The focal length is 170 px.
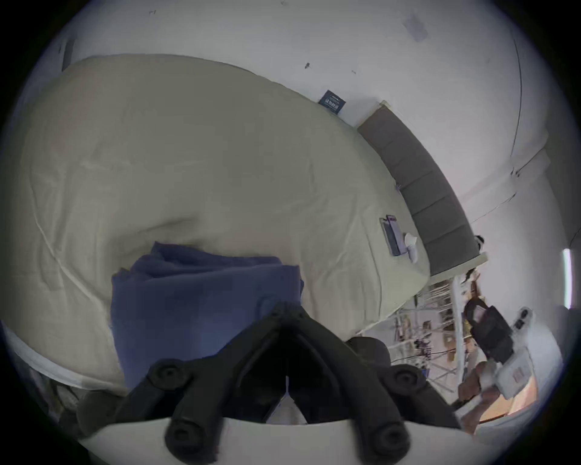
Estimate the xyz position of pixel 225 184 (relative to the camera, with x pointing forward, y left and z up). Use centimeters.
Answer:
(25.3, 10.4, 7.7)

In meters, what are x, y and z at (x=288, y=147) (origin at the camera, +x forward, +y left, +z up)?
(0.407, 0.006, 0.220)

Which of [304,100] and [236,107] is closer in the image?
[236,107]

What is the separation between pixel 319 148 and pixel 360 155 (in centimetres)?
34.1

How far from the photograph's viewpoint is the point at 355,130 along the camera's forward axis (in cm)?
102.0

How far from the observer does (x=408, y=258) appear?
1.939 ft

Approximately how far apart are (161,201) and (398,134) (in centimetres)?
119.2

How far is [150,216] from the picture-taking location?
0.549 feet

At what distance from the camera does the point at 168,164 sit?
0.204 m

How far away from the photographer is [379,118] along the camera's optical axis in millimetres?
921

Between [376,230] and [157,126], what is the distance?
0.619m

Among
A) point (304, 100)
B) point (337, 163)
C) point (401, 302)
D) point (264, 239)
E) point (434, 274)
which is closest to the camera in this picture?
point (264, 239)

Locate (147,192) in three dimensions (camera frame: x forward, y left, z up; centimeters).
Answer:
(17.4, 19.2, 5.5)

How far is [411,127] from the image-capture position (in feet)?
3.815

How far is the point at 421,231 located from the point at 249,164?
0.847 metres

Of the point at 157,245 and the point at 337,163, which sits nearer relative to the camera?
the point at 157,245

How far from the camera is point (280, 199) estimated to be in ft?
1.017

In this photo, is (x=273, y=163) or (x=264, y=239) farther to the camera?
(x=273, y=163)

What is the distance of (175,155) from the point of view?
0.217 m

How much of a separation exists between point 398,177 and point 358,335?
0.874m

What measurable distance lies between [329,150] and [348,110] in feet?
2.697

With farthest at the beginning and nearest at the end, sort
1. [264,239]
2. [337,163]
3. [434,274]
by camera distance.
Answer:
[434,274]
[337,163]
[264,239]

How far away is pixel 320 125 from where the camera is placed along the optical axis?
64.0 centimetres
